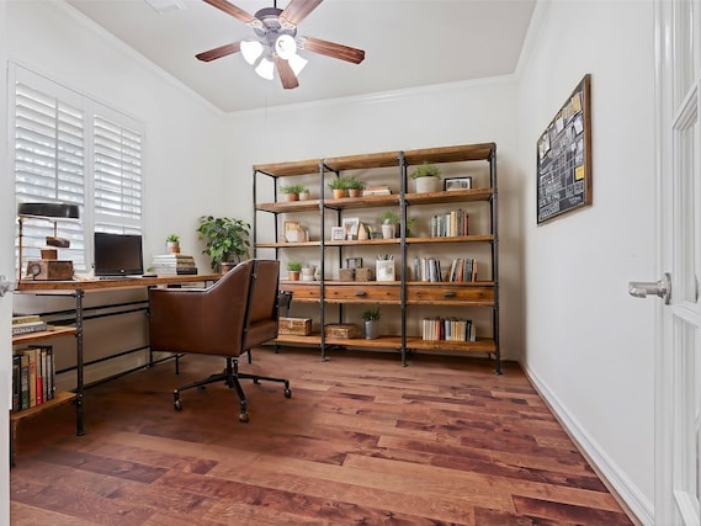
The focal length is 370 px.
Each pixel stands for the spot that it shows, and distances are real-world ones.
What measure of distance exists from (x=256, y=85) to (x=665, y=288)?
3669mm

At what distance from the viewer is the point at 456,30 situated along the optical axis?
8.92 feet

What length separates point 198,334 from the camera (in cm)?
216

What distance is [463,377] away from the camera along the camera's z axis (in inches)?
112

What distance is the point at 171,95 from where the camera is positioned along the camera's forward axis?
341 centimetres

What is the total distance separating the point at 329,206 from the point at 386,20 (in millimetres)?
1569

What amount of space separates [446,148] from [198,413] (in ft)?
8.85

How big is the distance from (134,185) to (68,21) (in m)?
1.13

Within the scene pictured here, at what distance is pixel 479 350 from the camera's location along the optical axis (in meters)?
3.06

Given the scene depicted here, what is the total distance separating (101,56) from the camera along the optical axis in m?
2.70

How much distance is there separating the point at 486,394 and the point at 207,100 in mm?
3744

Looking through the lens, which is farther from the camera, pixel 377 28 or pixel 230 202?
pixel 230 202

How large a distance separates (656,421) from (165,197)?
3.55 metres

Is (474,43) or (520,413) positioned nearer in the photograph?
(520,413)

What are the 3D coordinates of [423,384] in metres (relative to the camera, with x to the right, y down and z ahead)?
(0.51, 0.87, 2.67)

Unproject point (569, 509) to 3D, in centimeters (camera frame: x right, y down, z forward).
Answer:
(76, 86, 132)

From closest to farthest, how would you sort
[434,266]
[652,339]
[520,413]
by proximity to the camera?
[652,339], [520,413], [434,266]

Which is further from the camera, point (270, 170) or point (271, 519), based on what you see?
point (270, 170)

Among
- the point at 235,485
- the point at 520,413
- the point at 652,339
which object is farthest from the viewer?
the point at 520,413

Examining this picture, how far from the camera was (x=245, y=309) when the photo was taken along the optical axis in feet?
7.01

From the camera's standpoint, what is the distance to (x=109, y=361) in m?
2.79

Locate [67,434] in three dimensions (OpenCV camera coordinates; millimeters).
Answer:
(-1446, 873, 1871)

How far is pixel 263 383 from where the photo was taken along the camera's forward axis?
268 centimetres
